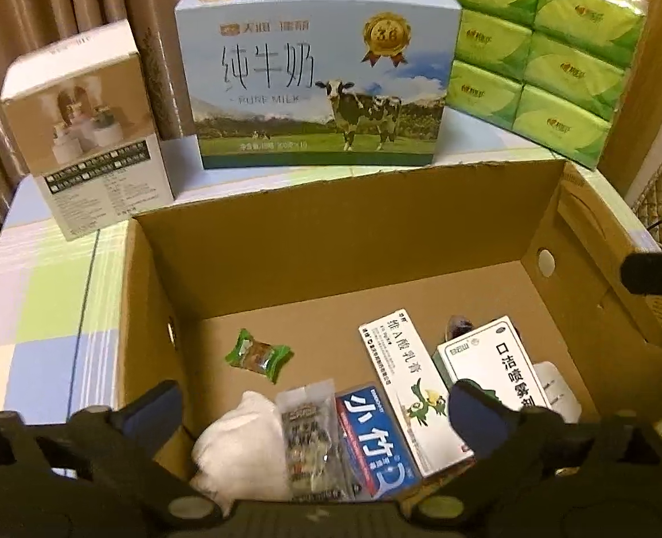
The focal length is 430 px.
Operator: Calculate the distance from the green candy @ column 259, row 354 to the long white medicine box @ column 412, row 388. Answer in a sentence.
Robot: The segment joining the green candy @ column 259, row 354 and the long white medicine box @ column 412, row 388 has a length of 12.1 centimeters.
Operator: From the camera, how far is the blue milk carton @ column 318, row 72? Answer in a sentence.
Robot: The blue milk carton @ column 318, row 72 appears at a camera distance of 40.1 centimeters.
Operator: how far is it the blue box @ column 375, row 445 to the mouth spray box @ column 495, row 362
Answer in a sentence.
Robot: The Euclidean distance from the blue box @ column 375, row 445 to the mouth spray box @ column 495, row 362 measures 9.8 centimeters.
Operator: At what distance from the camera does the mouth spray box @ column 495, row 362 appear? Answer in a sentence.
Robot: The mouth spray box @ column 495, row 362 sits 26.7 centimeters from the camera.
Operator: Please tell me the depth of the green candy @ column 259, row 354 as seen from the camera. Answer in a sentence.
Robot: The green candy @ column 259, row 354 is at a depth of 32.5 centimeters.
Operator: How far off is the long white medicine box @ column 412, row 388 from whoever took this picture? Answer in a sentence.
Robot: The long white medicine box @ column 412, row 388 has a depth from the camera of 28.8 centimeters.
